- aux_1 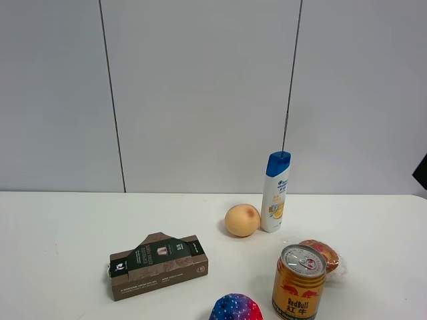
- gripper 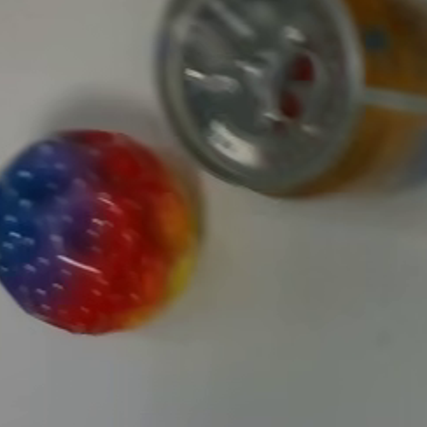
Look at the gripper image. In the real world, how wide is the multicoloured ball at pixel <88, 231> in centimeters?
6.5

